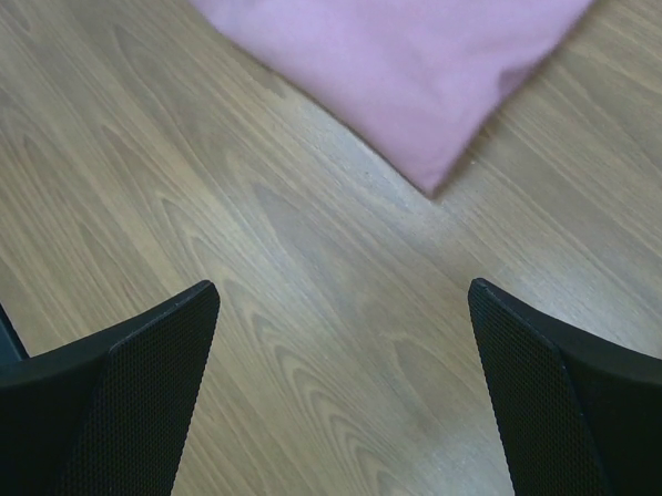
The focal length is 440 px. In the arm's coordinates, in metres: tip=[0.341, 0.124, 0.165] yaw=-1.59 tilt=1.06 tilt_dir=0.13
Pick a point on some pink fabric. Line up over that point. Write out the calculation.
Pink fabric: at (413, 50)
Going straight down, the gripper lands at: (406, 297)
Offset right in the image ≈ 0.012 m
Offset up in the image ≈ 0.177 m
Image right, in the arm's axes = (cos(yaw), sin(yaw)) = (cos(-1.59), sin(-1.59)) = (-0.019, -1.000)
Image up, in the arm's axes = (-sin(yaw), cos(yaw)) = (1.000, -0.019)
Move = offset right × image right + offset up × image up = 0.012 × (-0.019, -1.000) + 0.177 × (1.000, -0.019) = (0.177, -0.015) m
Goal = tip + move = (0.341, 0.124) + (0.177, -0.015) = (0.518, 0.109) m
Length of the move = √(0.177² + (-0.015)²) = 0.178 m
Lined up already (within 0.02 m)? 0.178 ≥ 0.02, so no
